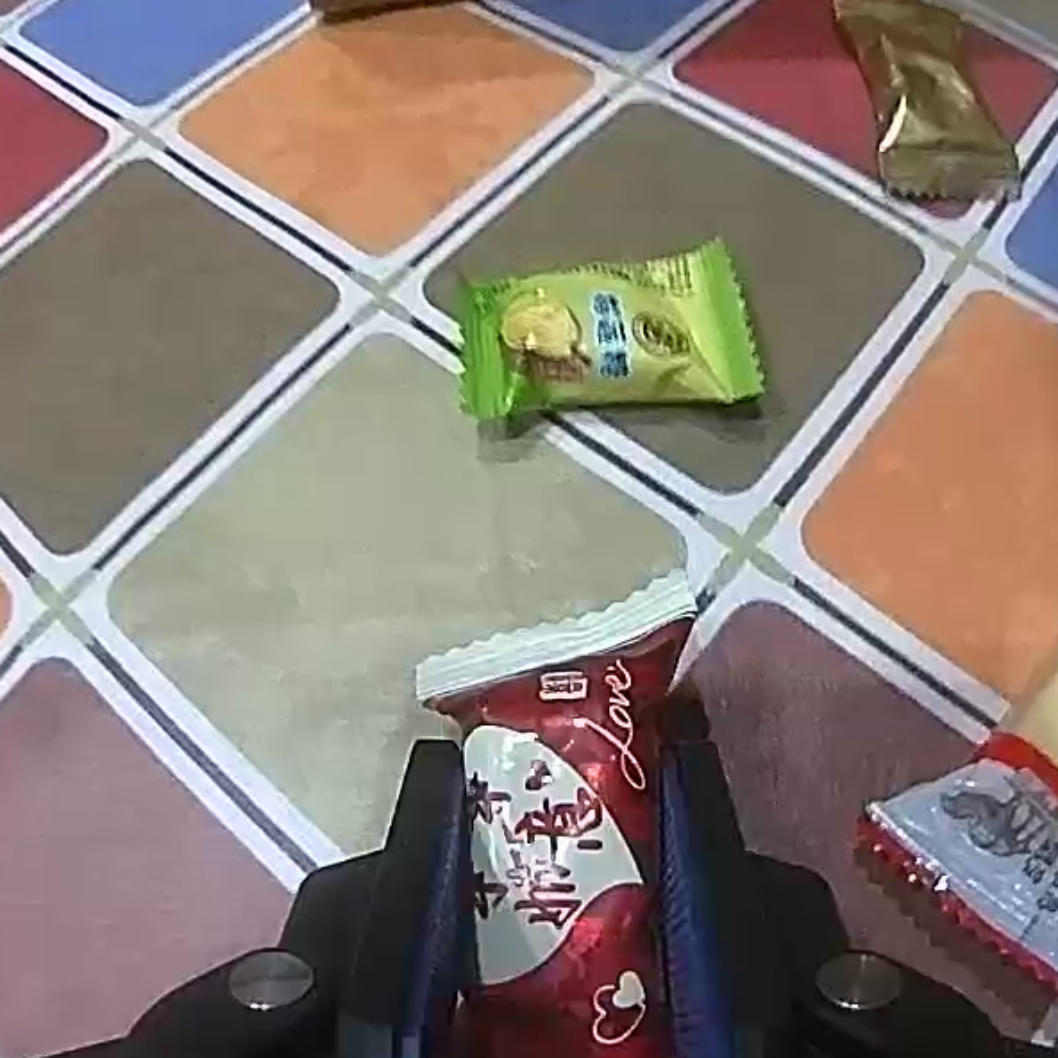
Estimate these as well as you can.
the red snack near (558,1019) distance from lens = 9.4 cm
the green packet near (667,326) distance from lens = 16.6 cm
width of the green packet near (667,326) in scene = 2.2 cm
